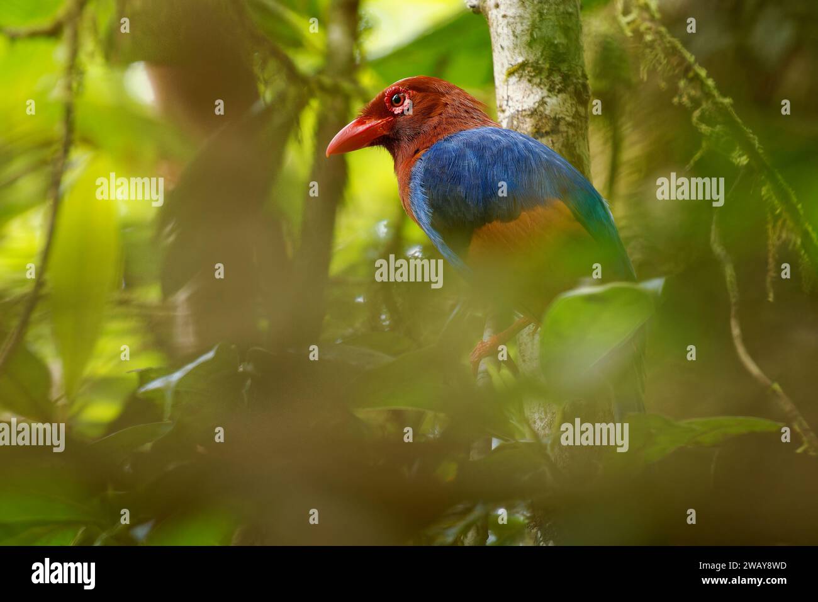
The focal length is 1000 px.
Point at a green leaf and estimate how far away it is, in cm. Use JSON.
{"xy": [82, 272], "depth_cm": 59.8}
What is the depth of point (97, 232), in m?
0.61
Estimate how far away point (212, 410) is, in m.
0.51
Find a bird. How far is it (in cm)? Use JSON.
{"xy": [493, 203], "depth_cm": 55.9}
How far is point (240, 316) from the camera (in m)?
0.61
